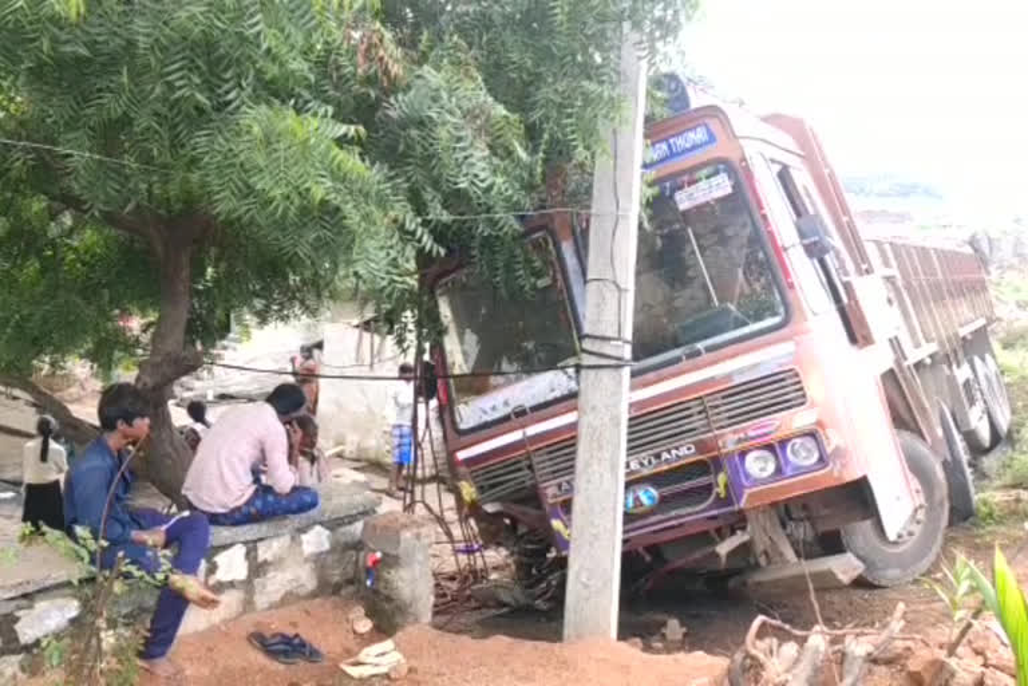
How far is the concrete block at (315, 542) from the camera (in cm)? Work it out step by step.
Opposite edges: (315, 525), (315, 554)
Actual size ≈ 14.4 cm
Size in pixels = 554 - 525 = 29 px
Focal length ≈ 950 px
Depth = focal length × actual size / size in pixels = 950 × 14.4 / 29 = 471.7 cm
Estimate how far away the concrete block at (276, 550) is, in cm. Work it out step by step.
Opposite edges: (256, 551), (291, 543)
Actual size ≈ 16.7 cm
Size in pixels = √((291 - 256)² + (551 - 543)²) = 36 px
Depth = focal length × actual size / size in pixels = 950 × 16.7 / 36 = 440.7 cm
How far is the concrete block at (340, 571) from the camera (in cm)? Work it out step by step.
Opposite edges: (335, 550), (335, 593)
Actual size ≈ 21.9 cm
Size in pixels = 593 - 550 = 43 px
Depth = focal length × actual size / size in pixels = 950 × 21.9 / 43 = 483.8 cm
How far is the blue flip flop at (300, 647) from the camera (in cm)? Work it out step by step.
Opposite edges: (269, 649), (321, 650)
Actual size ≈ 22.8 cm
Size in pixels = √((321 - 269)² + (650 - 649)²) = 52 px
Depth = focal length × actual size / size in pixels = 950 × 22.8 / 52 = 416.5 cm
